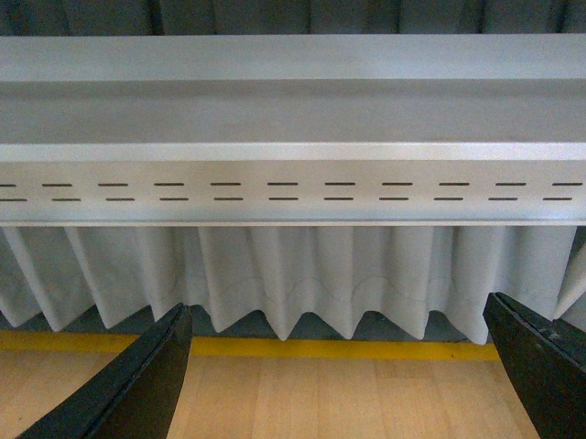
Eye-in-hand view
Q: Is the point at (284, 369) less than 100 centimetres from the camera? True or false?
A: true
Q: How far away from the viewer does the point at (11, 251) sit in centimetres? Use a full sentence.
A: The estimated depth of the point at (11, 251) from the camera is 79.6 centimetres.
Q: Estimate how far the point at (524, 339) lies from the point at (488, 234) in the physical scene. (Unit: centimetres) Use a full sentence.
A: Taking depth into account, the point at (488, 234) and the point at (524, 339) are 66.2 centimetres apart.
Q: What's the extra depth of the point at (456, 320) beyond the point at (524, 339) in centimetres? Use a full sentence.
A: The depth of the point at (456, 320) minus the depth of the point at (524, 339) comes out to 66.2 centimetres.
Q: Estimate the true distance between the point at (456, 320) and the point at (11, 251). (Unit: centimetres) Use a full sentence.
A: The vector from the point at (456, 320) to the point at (11, 251) has a length of 96.8 centimetres.
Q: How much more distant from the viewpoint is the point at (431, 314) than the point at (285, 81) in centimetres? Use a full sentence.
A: The depth gap between the point at (285, 81) and the farther point at (431, 314) is 25.0 centimetres.
